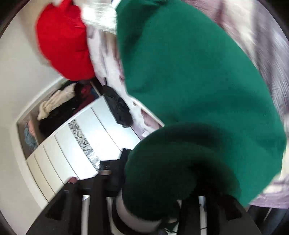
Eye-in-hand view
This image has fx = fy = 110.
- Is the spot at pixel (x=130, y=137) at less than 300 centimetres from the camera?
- yes
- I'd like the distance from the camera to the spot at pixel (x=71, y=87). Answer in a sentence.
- It's about 131 centimetres away.
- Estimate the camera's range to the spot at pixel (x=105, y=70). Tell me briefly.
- 65 centimetres from the camera.
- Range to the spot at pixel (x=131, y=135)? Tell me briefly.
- Close to 151 centimetres.
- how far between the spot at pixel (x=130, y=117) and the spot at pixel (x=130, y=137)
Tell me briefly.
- Around 80 centimetres.
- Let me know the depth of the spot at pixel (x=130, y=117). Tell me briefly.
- Looks like 75 centimetres.
